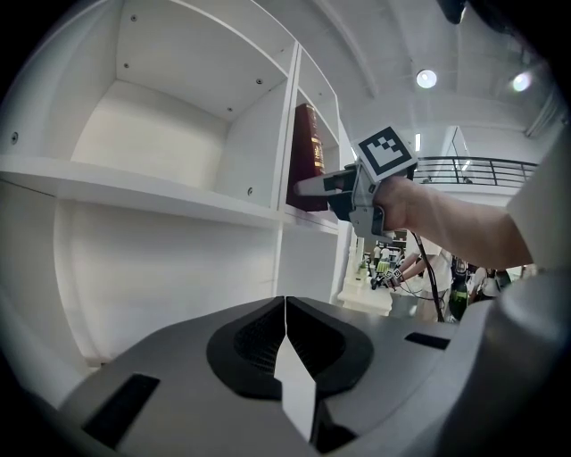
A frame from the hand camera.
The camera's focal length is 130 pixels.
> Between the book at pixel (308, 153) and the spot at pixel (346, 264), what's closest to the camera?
The book at pixel (308, 153).
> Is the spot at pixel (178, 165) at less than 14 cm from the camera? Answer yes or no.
No.
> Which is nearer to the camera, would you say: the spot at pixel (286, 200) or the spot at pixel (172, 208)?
The spot at pixel (172, 208).
